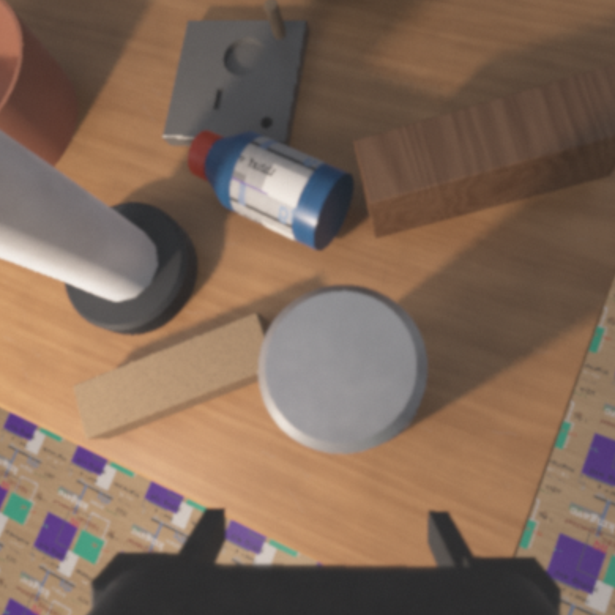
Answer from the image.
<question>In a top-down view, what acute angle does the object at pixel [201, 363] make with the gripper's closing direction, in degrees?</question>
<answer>20</answer>
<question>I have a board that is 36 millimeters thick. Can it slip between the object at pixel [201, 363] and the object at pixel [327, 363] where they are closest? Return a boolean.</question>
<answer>False</answer>
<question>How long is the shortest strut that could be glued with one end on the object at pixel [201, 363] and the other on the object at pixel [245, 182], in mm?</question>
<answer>51</answer>
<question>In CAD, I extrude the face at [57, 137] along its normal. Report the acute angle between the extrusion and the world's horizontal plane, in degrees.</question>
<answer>5</answer>
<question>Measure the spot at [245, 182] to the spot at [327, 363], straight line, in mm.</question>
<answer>155</answer>
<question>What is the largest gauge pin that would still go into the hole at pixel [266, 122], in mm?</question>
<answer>9</answer>
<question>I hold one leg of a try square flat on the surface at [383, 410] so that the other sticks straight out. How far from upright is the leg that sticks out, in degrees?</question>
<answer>0</answer>
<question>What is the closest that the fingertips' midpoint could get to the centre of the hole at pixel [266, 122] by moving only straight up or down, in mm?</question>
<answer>245</answer>
